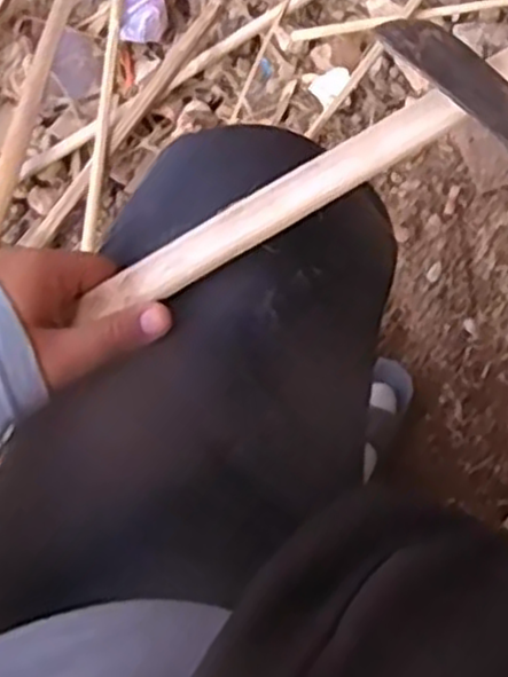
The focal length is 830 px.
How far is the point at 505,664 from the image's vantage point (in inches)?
13.63

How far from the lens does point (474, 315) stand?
0.844 meters

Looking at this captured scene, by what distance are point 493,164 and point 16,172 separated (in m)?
0.516

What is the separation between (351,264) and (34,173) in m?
0.546

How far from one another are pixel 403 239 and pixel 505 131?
0.459m

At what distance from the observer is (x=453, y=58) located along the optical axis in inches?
16.19

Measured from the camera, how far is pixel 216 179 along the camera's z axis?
0.489 meters

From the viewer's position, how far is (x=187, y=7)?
39.38 inches

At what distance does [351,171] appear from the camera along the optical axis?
1.440ft

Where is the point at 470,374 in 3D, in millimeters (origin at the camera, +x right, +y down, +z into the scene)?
(216, 34, 831)

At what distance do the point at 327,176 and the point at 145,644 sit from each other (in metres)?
0.229

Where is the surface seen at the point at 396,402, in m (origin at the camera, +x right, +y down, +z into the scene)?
(0.139, 0.059, 0.825)

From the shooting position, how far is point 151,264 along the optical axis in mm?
472

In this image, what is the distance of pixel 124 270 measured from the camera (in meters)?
0.474

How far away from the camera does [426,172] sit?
2.898 ft

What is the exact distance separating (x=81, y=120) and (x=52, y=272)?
0.567m

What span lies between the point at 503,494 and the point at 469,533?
0.429 m

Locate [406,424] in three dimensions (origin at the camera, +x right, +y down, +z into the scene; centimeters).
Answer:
(15.1, 8.1, 83.4)
